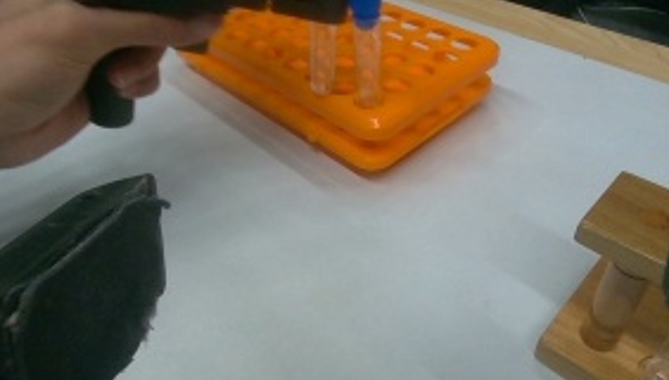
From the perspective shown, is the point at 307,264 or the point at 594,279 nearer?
the point at 594,279

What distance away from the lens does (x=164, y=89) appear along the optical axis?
41.9cm

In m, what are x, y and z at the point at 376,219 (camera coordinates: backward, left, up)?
(-0.290, -0.024, -0.016)

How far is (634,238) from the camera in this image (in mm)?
156

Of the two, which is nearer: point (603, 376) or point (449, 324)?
point (603, 376)

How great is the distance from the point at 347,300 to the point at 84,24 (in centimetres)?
17.1

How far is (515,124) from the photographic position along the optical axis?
341mm

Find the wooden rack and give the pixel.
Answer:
[627,274]

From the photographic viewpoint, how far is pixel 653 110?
1.110 ft

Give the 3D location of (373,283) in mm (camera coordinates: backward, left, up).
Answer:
(-259, -20, -46)

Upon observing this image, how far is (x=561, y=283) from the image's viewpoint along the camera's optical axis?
24.7 centimetres

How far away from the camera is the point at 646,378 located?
19.2cm

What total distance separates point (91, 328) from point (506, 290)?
0.699 ft

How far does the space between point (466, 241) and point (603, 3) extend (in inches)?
76.46

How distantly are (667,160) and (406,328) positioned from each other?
7.79 inches

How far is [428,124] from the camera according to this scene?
0.316 metres

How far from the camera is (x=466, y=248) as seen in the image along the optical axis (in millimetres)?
269

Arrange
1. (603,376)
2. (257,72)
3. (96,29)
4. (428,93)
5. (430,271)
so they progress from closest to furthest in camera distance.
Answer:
(603,376), (96,29), (430,271), (428,93), (257,72)
